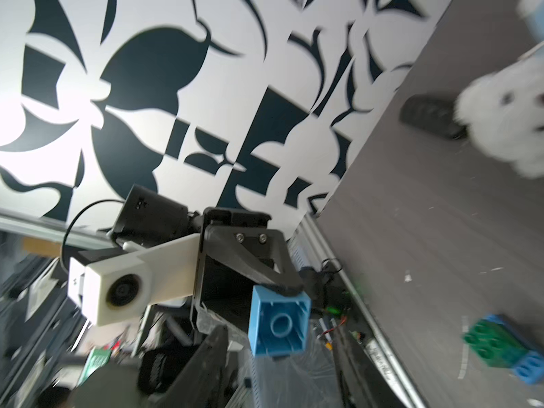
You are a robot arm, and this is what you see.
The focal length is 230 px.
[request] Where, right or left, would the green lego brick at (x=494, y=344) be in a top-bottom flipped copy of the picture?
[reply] right
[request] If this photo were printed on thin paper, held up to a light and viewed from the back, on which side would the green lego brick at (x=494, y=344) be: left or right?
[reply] left
